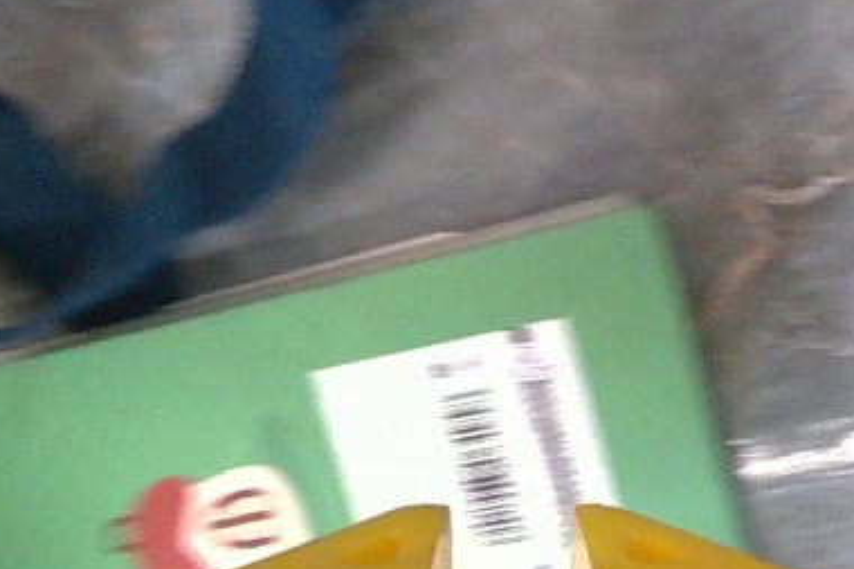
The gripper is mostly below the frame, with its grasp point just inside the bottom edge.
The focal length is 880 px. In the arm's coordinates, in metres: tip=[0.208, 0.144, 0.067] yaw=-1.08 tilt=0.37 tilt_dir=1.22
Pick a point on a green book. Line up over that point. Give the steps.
Green book: pixel (500, 374)
Where the gripper would land: (582, 404)
Offset right in the image ≈ -0.012 m
Offset up in the image ≈ 0.004 m
Image right, in the arm's axes = (cos(yaw), sin(yaw)) = (cos(-1.08), sin(-1.08)) = (0.471, -0.882)
Image up, in the arm's axes = (-sin(yaw), cos(yaw)) = (0.882, 0.471)
Move = offset right * image right + offset up * image up = -0.012 * (0.471, -0.882) + 0.004 * (0.882, 0.471) = (-0.002, 0.012) m
Target = tip + move = (0.208, 0.144) + (-0.002, 0.012) = (0.206, 0.156) m
Length of the move = sqrt((-0.002)^2 + 0.012^2) = 0.012 m
Lined up already (within 0.02 m)? 0.012 < 0.02, so yes
